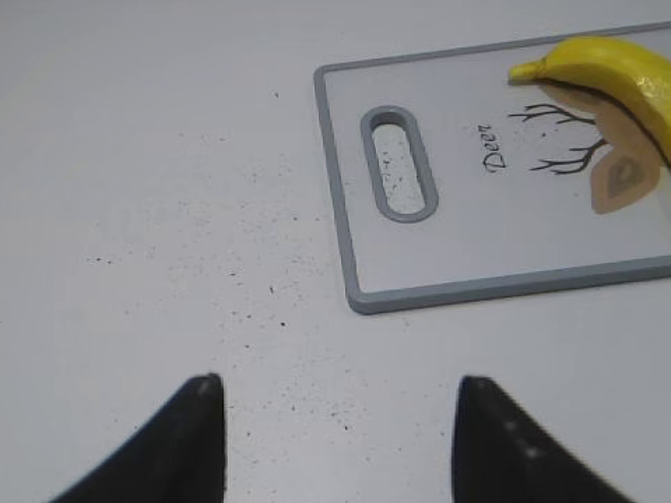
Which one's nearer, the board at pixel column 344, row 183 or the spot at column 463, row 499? the spot at column 463, row 499
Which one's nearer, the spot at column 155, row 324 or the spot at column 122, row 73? the spot at column 155, row 324
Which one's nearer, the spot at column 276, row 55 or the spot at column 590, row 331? the spot at column 590, row 331
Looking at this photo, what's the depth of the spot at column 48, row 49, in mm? 591 mm
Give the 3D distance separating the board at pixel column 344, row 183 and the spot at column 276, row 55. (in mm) 165 mm
